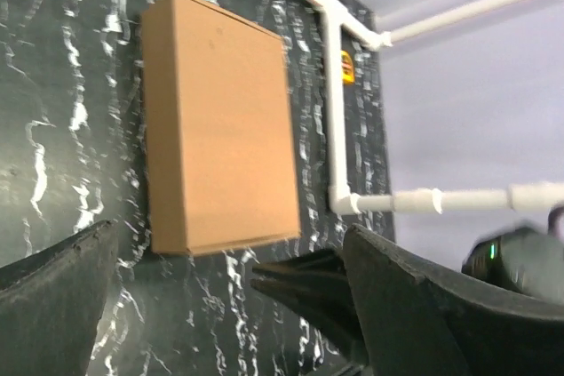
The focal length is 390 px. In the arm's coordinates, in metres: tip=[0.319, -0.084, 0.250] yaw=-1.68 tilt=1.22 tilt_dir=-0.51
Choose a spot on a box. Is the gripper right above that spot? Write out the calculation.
Box: at (218, 136)
Spot straight below the gripper: (17, 236)
Gap right in the image ≈ 0.164 m
Gap up in the image ≈ 0.104 m
Image right, in the arm's axes = (cos(yaw), sin(yaw)) = (cos(-1.68), sin(-1.68)) = (-0.109, -0.994)
Image up, in the arm's axes = (-sin(yaw), cos(yaw)) = (0.994, -0.109)
Move = gap right · image right + gap up · image up = 0.164 · (-0.109, -0.994) + 0.104 · (0.994, -0.109) = (0.085, -0.174) m
Target = tip + move = (0.319, -0.084) + (0.085, -0.174) = (0.404, -0.258) m
Distance to move = √(0.085² + (-0.174)²) = 0.194 m
Lined up (within 0.02 m)? 0.194 ≥ 0.02, so no
